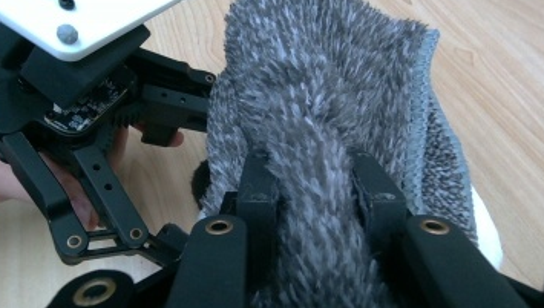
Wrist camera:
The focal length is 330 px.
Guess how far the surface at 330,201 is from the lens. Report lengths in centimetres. 7.8cm
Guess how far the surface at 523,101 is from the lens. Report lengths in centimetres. 23.7cm
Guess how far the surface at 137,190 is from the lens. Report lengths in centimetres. 26.1cm
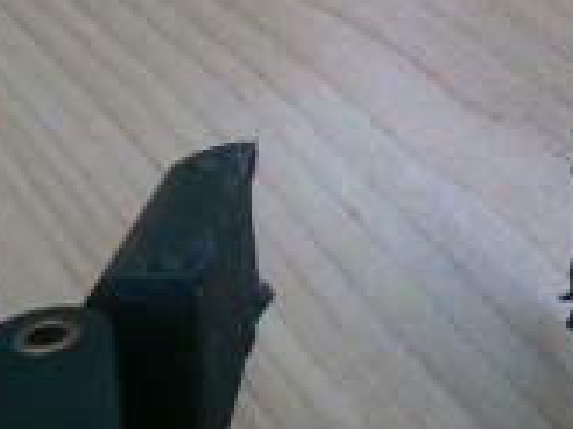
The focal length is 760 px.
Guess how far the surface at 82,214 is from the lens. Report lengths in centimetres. 15.9cm
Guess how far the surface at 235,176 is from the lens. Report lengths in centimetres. 9.3cm
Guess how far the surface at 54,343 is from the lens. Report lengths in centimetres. 7.1cm
